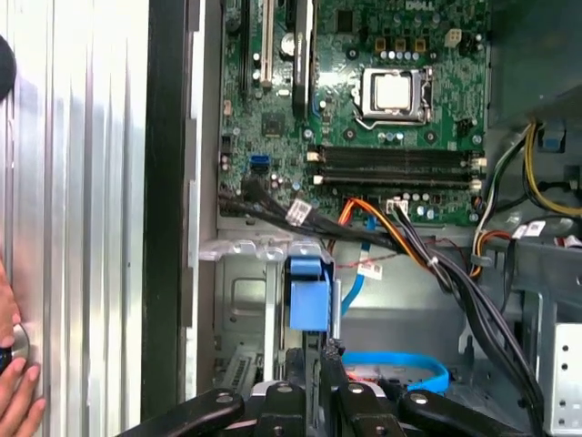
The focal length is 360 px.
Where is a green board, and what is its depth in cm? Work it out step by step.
Pixel: (393, 22)
Edges: (225, 105), (484, 112)
Span in the image = √((484 - 225)² + (112 - 105)²) = 259 px
Actual span ≈ 24.0 cm
Depth = focal length · actual span / span in the image = 360 · 24.0 / 259 = 33.4 cm
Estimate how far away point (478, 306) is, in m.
0.251
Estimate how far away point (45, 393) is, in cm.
35.9
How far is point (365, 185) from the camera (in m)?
0.327
